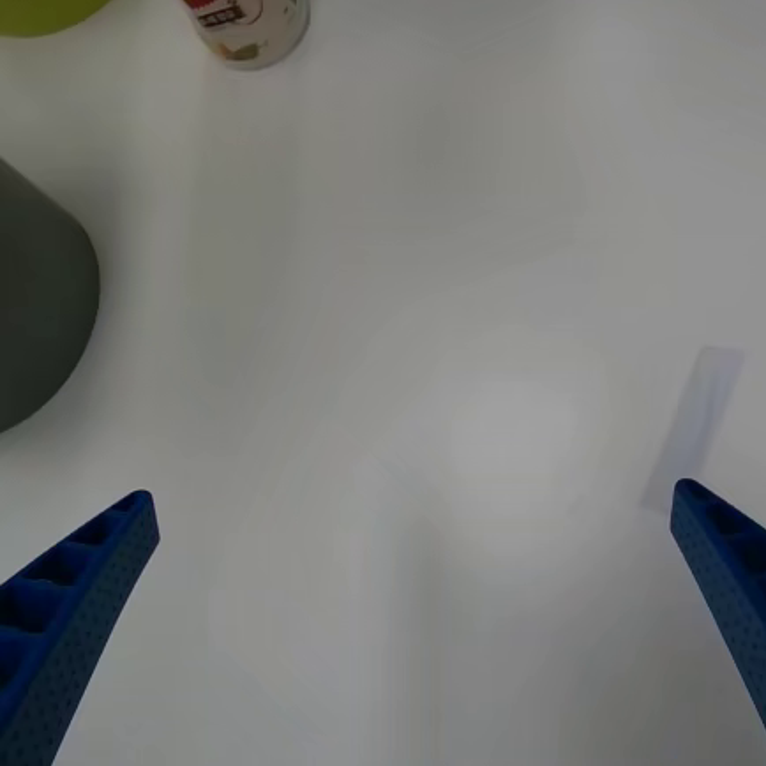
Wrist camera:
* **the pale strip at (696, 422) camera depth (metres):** 0.32
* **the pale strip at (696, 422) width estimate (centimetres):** 2
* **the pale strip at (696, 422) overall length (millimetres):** 83
